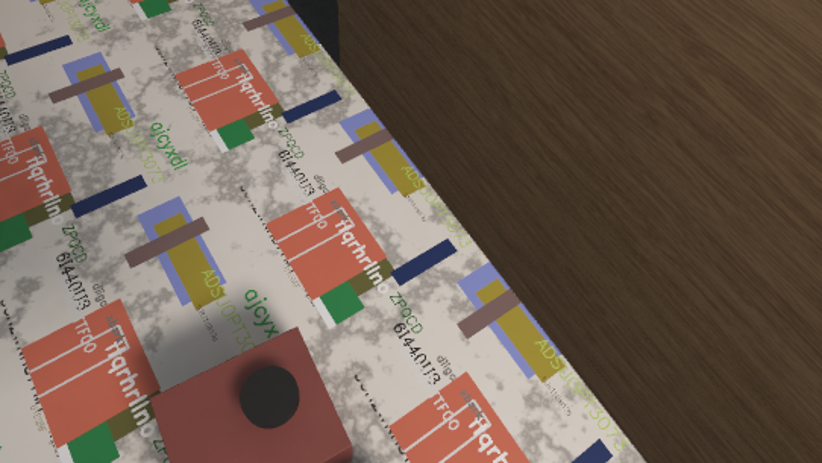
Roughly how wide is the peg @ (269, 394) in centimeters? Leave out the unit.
3.6
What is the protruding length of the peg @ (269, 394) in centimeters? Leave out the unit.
1.3
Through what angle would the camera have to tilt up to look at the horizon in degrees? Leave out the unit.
63
